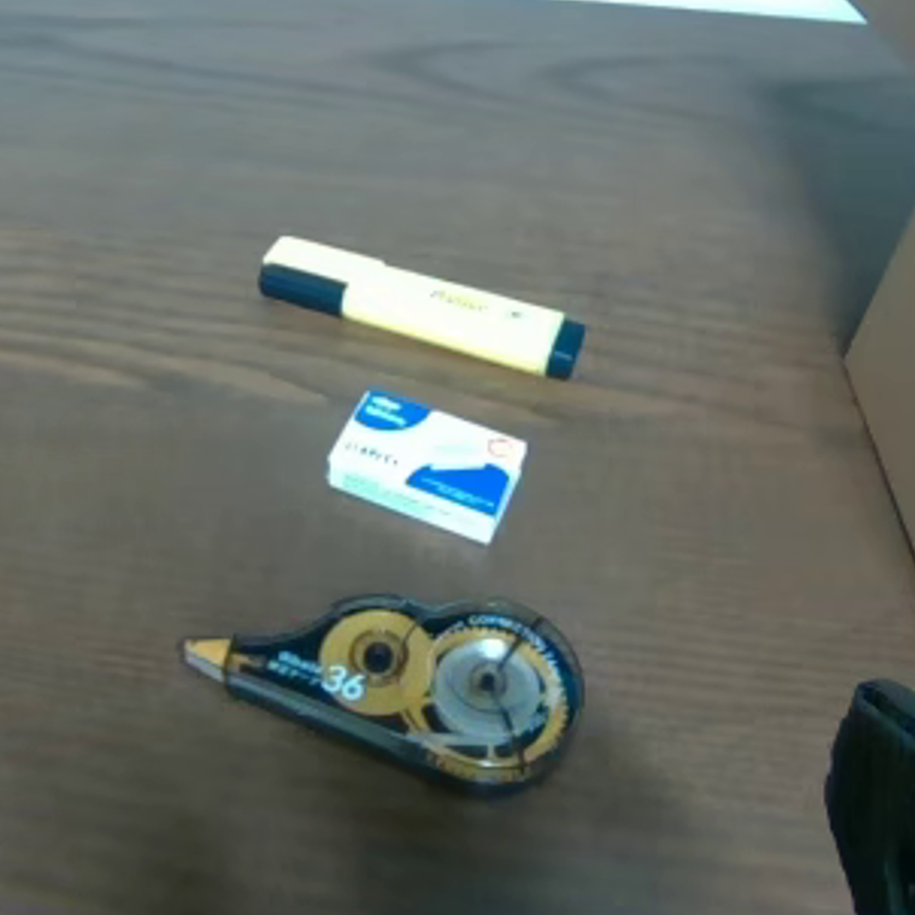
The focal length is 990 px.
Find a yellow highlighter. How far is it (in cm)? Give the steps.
Location: (316, 277)
Opposite edges: (266, 261), (577, 352)
Apparent span = sqrt((577 - 266)**2 + (352 - 261)**2) = 324 px
Physical span ~ 11.4 cm
Depth = focal length * physical span / apparent span = 990 * 11.4 / 324 = 34.8 cm
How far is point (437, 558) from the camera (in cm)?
28.2
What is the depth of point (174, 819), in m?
0.225
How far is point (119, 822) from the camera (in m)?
0.224
